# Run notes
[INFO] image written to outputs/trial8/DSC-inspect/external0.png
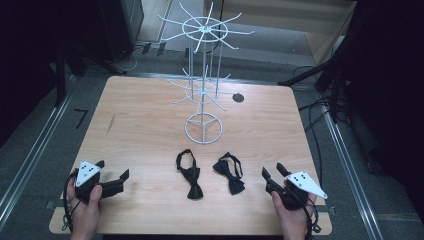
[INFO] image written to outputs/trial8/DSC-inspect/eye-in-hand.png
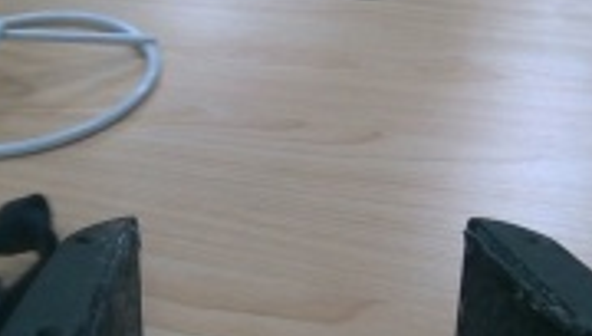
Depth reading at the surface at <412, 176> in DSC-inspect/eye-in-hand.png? Approximately 28.0 cm.
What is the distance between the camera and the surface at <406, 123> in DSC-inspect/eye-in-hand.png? Approximately 31.1 cm.
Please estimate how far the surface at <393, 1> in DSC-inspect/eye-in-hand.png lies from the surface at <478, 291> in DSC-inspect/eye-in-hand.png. Approximately 33.7 cm.
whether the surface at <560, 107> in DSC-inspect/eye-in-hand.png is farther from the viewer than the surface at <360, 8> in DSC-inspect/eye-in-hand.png No.
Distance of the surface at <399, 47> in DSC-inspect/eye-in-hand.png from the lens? Approximately 36.7 cm.
